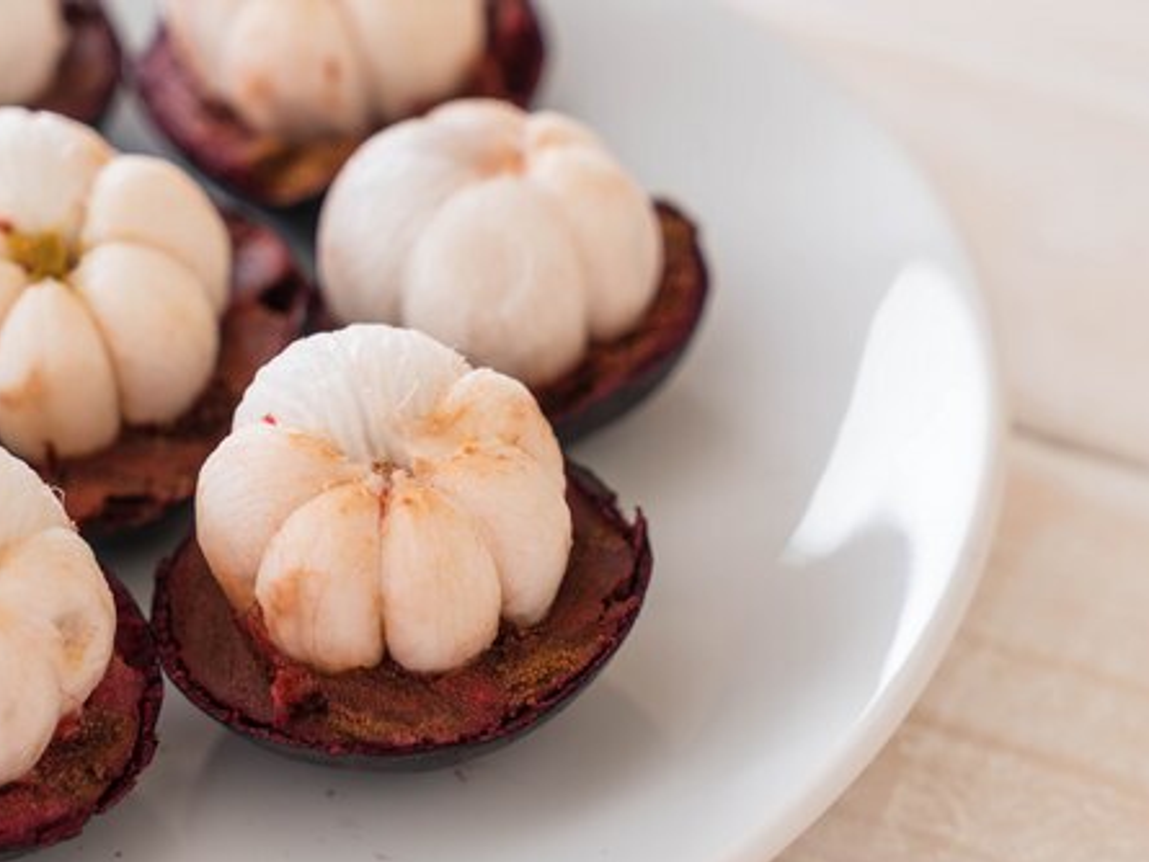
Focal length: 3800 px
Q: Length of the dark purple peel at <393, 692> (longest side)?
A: ~5.3 centimeters
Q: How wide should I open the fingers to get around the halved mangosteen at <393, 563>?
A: ~5.7 centimeters
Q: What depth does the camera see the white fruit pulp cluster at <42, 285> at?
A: ~46.7 centimeters
